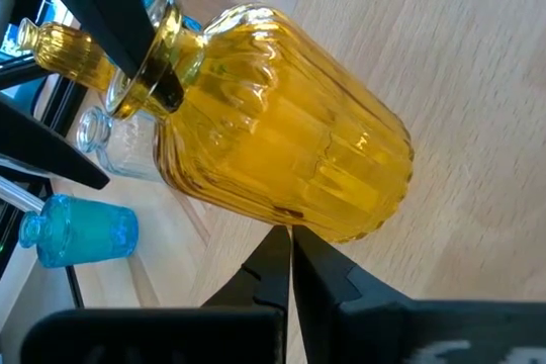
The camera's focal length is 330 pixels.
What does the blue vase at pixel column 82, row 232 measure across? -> The estimated width of the blue vase at pixel column 82, row 232 is 2.4 in.
